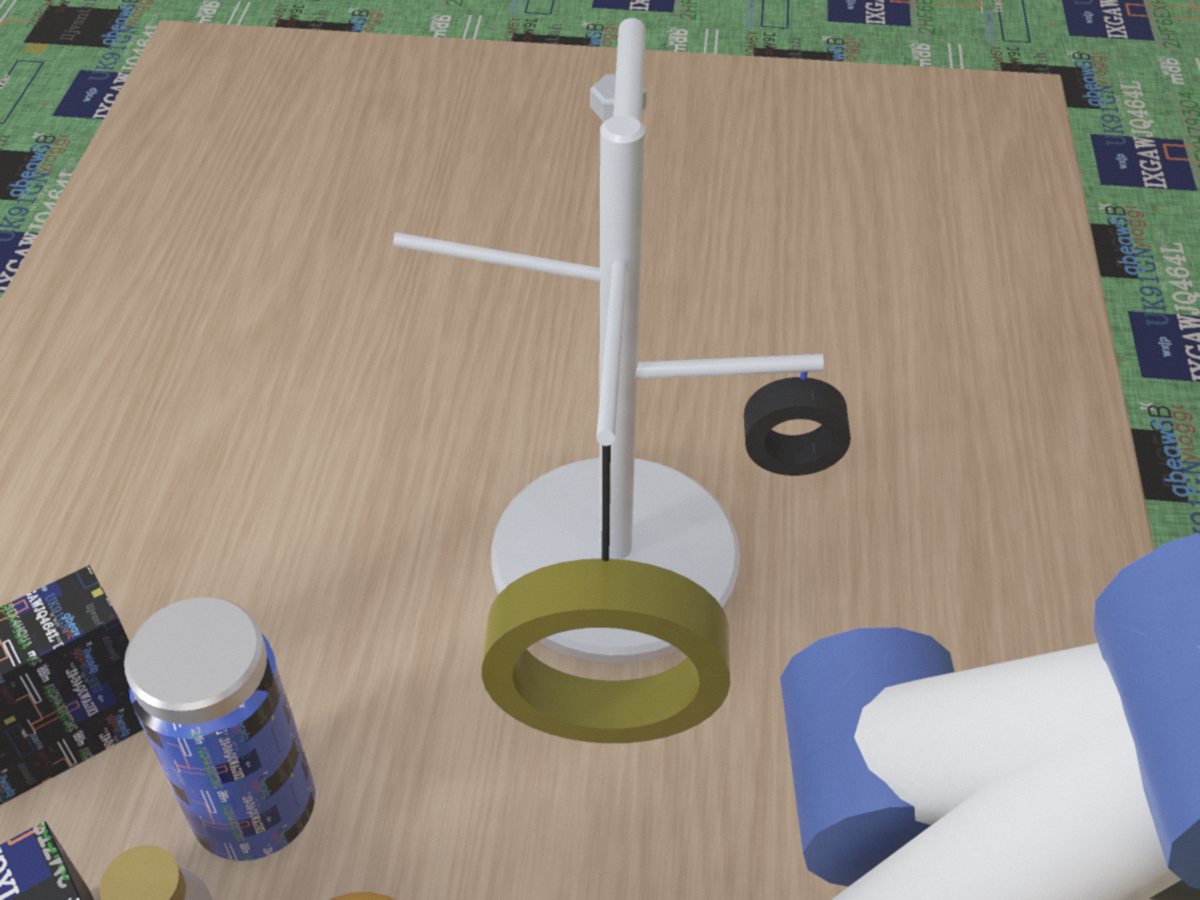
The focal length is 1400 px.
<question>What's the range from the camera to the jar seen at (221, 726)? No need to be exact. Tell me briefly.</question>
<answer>Around 0.57 metres.</answer>
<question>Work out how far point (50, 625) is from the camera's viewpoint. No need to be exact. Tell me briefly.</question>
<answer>Estimated at 0.64 metres.</answer>
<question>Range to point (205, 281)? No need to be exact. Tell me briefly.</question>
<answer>That's 0.93 metres.</answer>
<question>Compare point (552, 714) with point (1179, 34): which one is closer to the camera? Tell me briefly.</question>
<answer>Should be point (552, 714).</answer>
